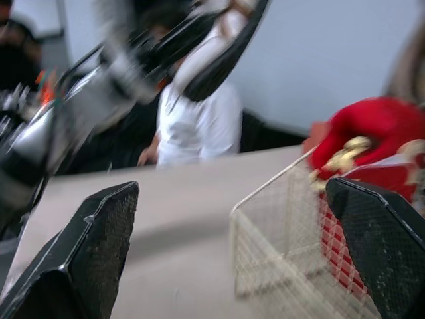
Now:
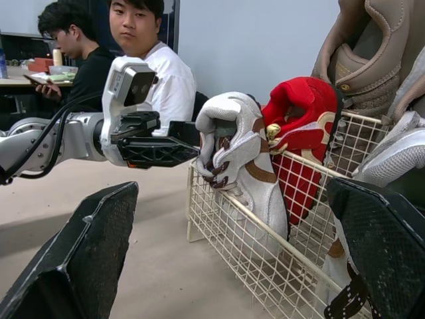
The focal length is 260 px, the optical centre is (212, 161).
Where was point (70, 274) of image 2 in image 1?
on the gripper
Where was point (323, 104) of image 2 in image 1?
[405, 131]
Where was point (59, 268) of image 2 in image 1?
on the gripper
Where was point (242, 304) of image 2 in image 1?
out of view
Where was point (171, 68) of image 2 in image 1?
[217, 91]
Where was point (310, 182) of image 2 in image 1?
hidden
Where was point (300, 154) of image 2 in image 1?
hidden
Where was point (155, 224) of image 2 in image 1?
[198, 270]
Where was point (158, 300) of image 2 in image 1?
out of view
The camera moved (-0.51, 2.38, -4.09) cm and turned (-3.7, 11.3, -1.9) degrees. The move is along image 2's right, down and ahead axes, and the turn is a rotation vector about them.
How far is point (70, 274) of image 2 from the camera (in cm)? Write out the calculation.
Same point in image 1: it moves with the camera, so can't triangulate
Depth: about 5.7 cm
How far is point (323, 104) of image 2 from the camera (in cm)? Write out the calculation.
Same point in image 1: (405, 131)
Lens distortion: small
Without the rotation = (405, 131) rotated by (3.7, -11.3, 1.9) degrees = (337, 123)
Parallax in y = 123 - 104 = 19 px
Pixels from centre = 123 - 161 = -38 px
Depth = (focal length * move down - pixels from centre * move ahead) / parallax = (260 * 2.38 - (-38) * (-4.09)) / 19 = (618.8 - 155.42) / 19 = 463.38 / 19 = 24.4 cm
